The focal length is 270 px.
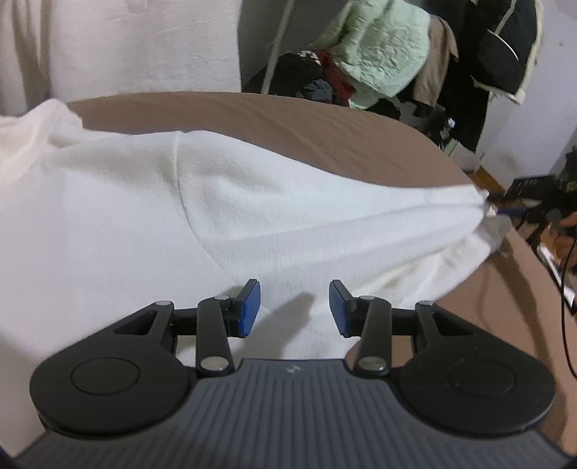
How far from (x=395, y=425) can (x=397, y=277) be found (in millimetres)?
203

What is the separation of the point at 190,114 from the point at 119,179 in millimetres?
166

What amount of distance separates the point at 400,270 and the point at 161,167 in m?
0.23

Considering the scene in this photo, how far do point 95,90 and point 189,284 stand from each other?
471mm

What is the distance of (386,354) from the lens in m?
0.07

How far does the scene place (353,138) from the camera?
40.9cm

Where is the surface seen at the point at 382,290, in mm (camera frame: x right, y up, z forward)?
(76, -48, 217)

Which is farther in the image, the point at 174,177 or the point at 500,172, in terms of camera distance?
the point at 500,172

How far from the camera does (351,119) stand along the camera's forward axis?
0.46 meters

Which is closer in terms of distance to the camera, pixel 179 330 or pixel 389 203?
pixel 179 330

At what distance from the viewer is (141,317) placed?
8.1 cm

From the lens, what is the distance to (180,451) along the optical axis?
0.04 meters

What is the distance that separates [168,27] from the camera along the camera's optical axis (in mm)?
381

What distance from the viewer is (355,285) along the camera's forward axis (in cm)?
21.2

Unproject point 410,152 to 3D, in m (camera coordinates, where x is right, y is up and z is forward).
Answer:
(0.220, 0.152, 0.456)

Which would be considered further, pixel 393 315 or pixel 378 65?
pixel 378 65

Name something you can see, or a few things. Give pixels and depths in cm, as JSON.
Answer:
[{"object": "white jacket", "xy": [143, 224], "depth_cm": 18.6}]

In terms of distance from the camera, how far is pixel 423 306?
0.09 metres
